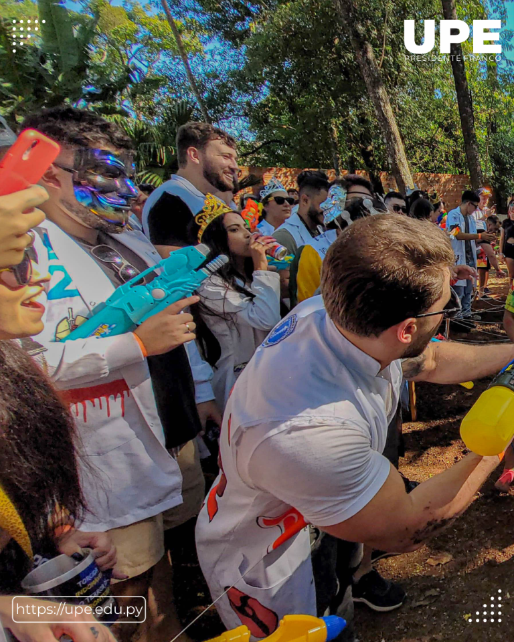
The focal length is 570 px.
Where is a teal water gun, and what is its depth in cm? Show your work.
Location: (149, 294)
Edges: (62, 340), (223, 254)
Size in pixels = sqrt((223 - 62)^2 + (340 - 254)^2) = 183 px
Actual size ≈ 38.3 cm
Distance = focal length * actual size / size in pixels = 570 * 38.3 / 183 = 119.3 cm
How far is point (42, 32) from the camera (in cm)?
102.4
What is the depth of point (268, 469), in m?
0.997
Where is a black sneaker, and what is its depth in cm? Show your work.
Location: (377, 592)
Edges: (352, 584), (403, 600)
Size in pixels = sqrt((403 - 352)^2 + (600 - 584)^2) = 53 px
Actual size ≈ 16.1 cm
Distance = focal length * actual size / size in pixels = 570 * 16.1 / 53 = 173.2 cm
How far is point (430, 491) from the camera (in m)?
1.072
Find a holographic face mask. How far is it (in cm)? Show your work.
Location: (104, 184)
Edges: (86, 148), (124, 225)
Size in pixels = sqrt((124 - 86)^2 + (225 - 148)^2) = 86 px
Actual size ≈ 16.9 cm
Distance = focal length * actual size / size in pixels = 570 * 16.9 / 86 = 112.0 cm
